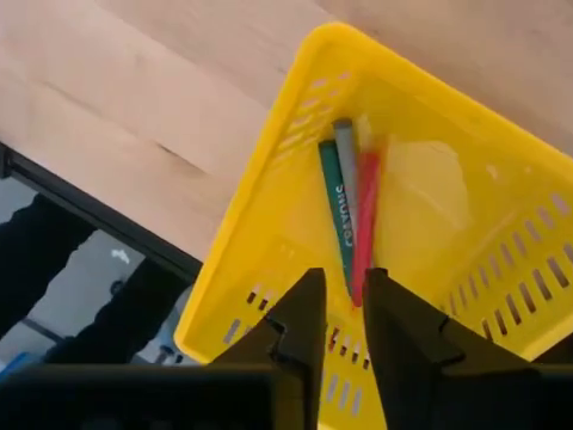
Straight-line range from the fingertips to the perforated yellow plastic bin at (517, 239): 8.6 cm.
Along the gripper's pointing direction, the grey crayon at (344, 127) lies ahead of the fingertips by 6.5 cm.
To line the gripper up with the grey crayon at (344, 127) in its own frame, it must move 3.5 cm up.
